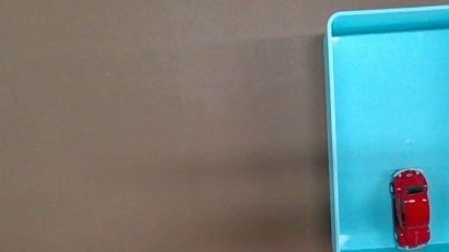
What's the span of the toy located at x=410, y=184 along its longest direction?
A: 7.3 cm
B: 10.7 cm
B
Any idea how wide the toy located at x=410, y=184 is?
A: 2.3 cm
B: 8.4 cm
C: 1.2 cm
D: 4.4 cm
D
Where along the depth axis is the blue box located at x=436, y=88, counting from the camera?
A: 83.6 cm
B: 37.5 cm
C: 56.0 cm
C
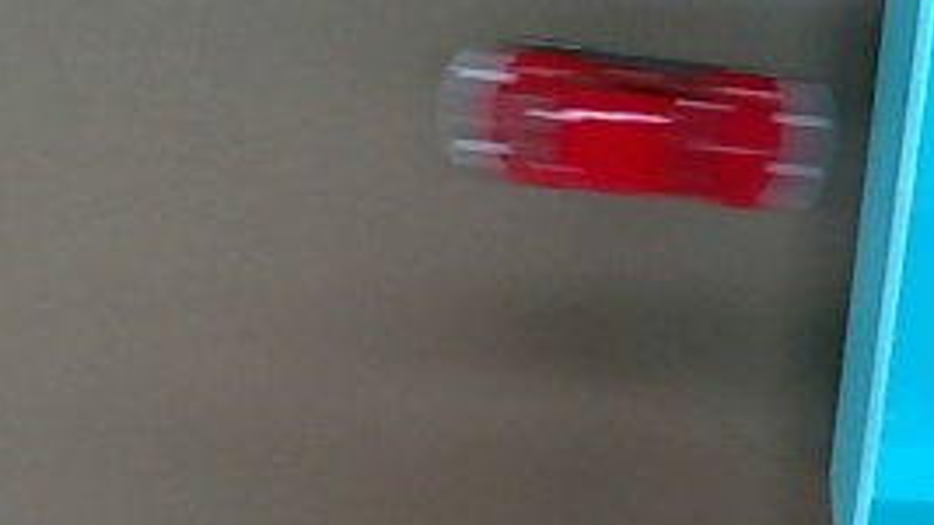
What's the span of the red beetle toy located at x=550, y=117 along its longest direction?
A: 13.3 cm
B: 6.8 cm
A
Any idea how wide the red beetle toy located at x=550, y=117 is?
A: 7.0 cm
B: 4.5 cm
B
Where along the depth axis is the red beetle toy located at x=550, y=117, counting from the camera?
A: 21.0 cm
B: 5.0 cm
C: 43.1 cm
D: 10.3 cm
C
